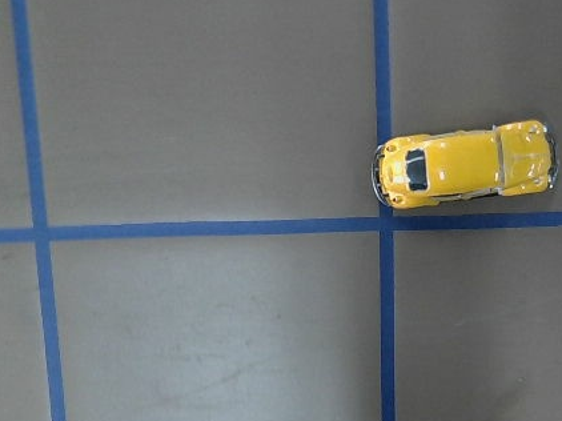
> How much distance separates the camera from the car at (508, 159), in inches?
15.7
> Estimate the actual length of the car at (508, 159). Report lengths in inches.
4.9
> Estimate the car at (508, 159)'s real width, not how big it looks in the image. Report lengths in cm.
4.4
